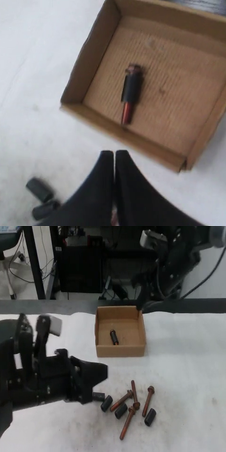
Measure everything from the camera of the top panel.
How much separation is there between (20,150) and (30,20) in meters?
0.198

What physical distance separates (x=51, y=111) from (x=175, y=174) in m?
0.183

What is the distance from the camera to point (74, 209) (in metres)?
0.069

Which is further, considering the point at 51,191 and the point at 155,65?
the point at 51,191

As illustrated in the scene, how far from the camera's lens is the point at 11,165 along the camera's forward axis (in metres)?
0.345

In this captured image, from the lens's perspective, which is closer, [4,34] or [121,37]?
[121,37]

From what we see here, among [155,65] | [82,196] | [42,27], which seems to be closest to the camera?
[82,196]

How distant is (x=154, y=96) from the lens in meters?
0.271

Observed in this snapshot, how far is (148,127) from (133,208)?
0.205 meters

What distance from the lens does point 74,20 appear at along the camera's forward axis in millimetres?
323

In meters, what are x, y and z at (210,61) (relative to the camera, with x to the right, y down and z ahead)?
(0.106, -0.057, 0.250)

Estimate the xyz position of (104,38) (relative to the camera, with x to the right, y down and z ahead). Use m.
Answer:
(-0.010, -0.095, 0.288)

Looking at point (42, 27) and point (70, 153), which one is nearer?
point (70, 153)

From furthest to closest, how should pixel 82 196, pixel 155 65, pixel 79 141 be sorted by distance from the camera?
pixel 79 141 → pixel 155 65 → pixel 82 196

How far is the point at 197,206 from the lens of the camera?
0.820ft

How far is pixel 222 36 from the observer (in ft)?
0.769

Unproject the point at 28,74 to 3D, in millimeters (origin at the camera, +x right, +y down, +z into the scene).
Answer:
(-128, -58, 347)

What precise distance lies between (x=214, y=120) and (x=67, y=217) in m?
0.186

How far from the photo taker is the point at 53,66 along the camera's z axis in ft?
1.084

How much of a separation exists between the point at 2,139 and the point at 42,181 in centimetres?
9.4

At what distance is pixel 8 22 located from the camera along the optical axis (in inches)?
14.60

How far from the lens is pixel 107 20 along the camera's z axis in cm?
27.9

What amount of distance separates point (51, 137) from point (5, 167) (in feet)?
0.296
